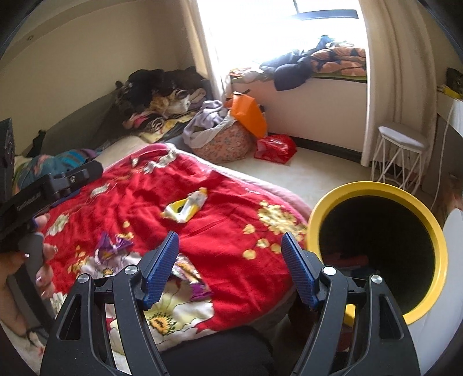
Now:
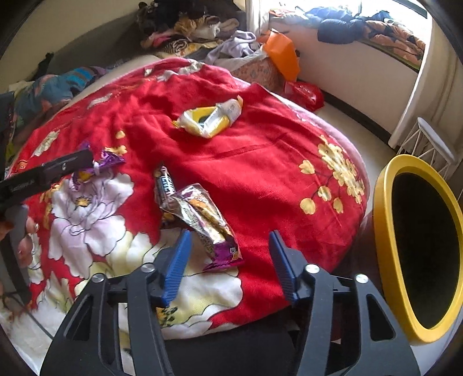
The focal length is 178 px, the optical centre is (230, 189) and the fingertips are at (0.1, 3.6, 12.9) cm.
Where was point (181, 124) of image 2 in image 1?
[166, 215]
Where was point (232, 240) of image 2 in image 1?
[201, 281]
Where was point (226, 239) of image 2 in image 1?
[198, 281]
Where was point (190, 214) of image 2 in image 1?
[177, 270]
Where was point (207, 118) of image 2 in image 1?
[182, 207]
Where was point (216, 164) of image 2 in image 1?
[191, 239]
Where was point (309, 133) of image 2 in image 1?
[251, 203]
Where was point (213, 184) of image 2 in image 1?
[189, 252]
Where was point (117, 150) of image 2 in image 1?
[126, 236]
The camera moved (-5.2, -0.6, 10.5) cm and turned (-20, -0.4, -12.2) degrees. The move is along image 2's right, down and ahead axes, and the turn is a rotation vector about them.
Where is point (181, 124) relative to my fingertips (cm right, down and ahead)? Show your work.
Match in image 1: (166, 215)
Lens distortion: too large to triangulate
Estimated depth: about 21.0 cm
Right of the camera: about -6.2 cm
Down from the camera: about -8.3 cm
From the fingertips = (right, down, depth) - fingertips = (-6.2, -8.3, 21.0) - (0.1, 3.6, 12.9) = (-6.3, -11.9, 8.1) cm
Would closing now pinch that exact spot? no
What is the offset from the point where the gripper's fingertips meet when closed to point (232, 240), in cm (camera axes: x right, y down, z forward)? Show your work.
Match in image 1: (201, 281)
Lens distortion: too large to triangulate
Estimated depth: about 12.3 cm
Right of the camera = (x - centre x) * depth / focal length = (232 - 230) * 12.3 / 178 = 0.1 cm
Down from the camera = (y - centre y) * depth / focal length = (240 - 189) * 12.3 / 178 = 3.5 cm
From the fingertips = (right, down, depth) - fingertips = (0.1, 3.5, 12.3) - (0.1, 3.6, 12.9) = (0.0, -0.1, -0.6) cm
Would closing now pinch that exact spot? yes
